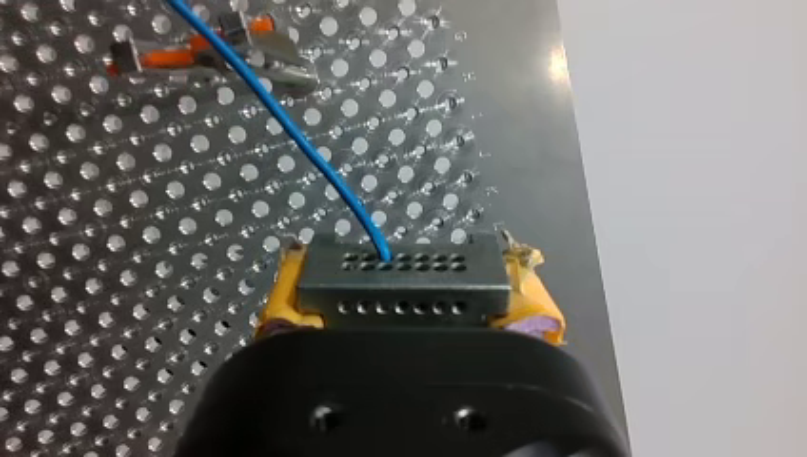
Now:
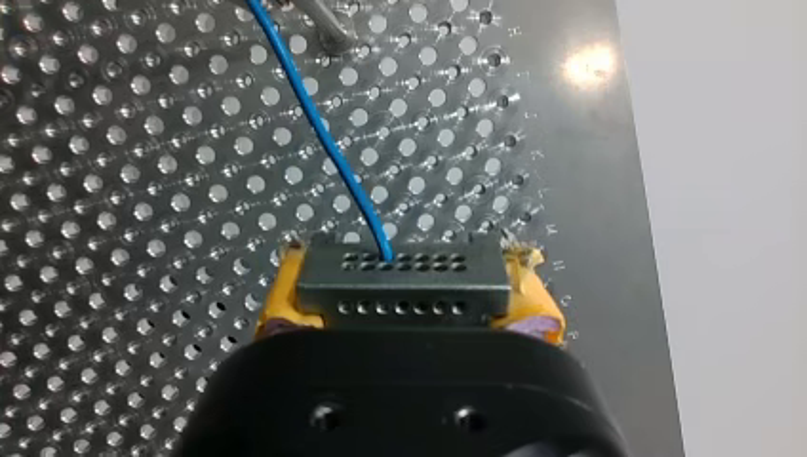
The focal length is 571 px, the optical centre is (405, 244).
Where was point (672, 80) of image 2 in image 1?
[619, 122]
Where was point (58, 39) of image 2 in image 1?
[31, 79]
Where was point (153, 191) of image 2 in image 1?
[124, 224]
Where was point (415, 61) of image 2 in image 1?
[376, 103]
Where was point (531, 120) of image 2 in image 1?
[486, 159]
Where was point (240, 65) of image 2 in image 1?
[208, 106]
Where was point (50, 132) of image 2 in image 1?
[25, 168]
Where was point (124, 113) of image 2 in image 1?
[97, 150]
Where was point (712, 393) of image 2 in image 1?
[659, 412]
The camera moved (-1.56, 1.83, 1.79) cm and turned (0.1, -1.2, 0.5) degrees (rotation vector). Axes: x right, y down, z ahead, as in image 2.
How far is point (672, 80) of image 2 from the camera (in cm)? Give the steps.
Match in image 1: (619, 122)
Lens distortion: small
Without the rotation = (619, 122) rotated by (-0.1, 1.2, -0.5) degrees = (632, 120)
Shift in x = 632 - 672 = -40 px
Pixels from centre = 632 - 405 = 227 px
Depth = (focal length * move right - pixels from centre * move ahead) / shift = (571 * (-1.56) - 227 * 1.79) / (-40) = (-890.76 - 406.33) / (-40) = -1297.09 / (-40) = 32.4 cm
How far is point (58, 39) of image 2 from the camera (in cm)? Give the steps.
Match in image 1: (31, 79)
Lens distortion: small
Without the rotation = (31, 79) rotated by (-0.1, 1.2, -0.5) degrees = (47, 85)
Shift in y = 85 - 39 = 46 px
Pixels from centre = 85 - 244 = -159 px
Depth = (focal length * move down - pixels from centre * move ahead) / shift = (571 * 1.83 - (-159) * 1.79) / 46 = (1044.93 - (-284.61)) / 46 = 1329.54 / 46 = 28.9 cm
